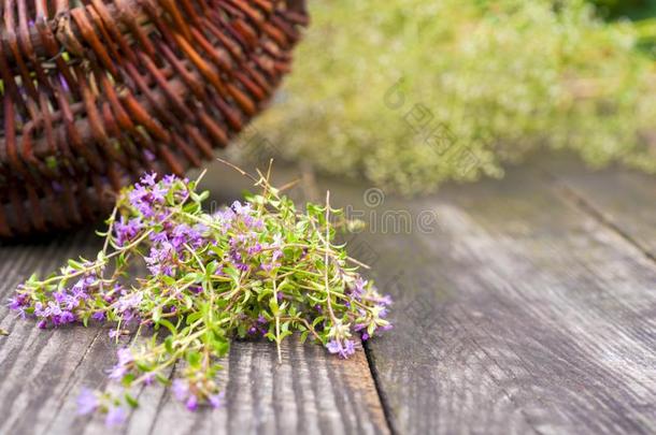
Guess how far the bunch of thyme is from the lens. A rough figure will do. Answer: The camera is separated from the bunch of thyme by 556 mm.
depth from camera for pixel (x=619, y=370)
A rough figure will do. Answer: Seen from the camera, pixel (x=619, y=370) lies at a depth of 565 mm.
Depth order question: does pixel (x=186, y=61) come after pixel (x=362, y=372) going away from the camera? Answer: Yes.
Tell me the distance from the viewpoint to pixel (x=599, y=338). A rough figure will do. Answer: The distance from the camera to pixel (x=599, y=338) is 608 mm.
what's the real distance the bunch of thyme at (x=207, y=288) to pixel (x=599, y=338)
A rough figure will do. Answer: From the bunch of thyme at (x=207, y=288) to pixel (x=599, y=338) it is 197 mm.
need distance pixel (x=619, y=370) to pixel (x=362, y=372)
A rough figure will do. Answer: A string stretched from pixel (x=619, y=370) to pixel (x=362, y=372) would measure 120 mm.
